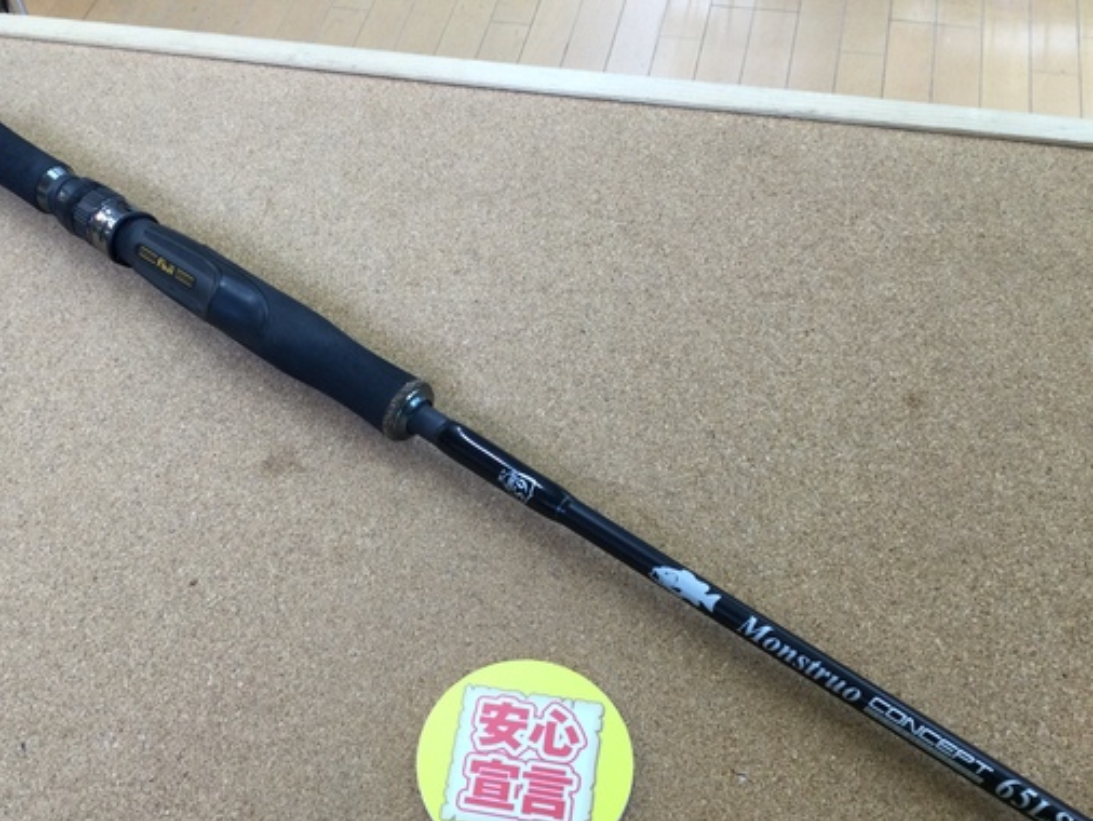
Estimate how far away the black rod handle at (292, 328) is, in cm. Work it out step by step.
Edge pixels: (120, 230), (405, 407)
True size ≈ 15.3 cm
Apparent size = sqrt((405 - 120)^2 + (407 - 230)^2) = 335 px
Focal length ≈ 1160 px
Depth = focal length * true size / apparent size = 1160 * 15.3 / 335 = 53.0 cm
